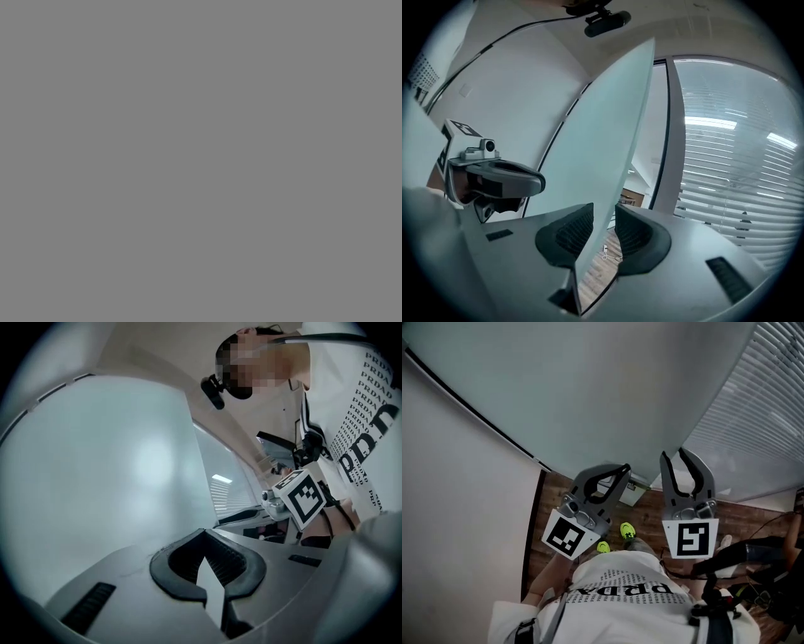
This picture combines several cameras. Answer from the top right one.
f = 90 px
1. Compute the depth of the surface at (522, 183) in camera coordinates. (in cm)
8.4
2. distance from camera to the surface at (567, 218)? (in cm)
6.3
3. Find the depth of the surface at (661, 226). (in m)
0.051
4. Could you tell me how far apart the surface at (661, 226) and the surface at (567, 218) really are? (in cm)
6.8
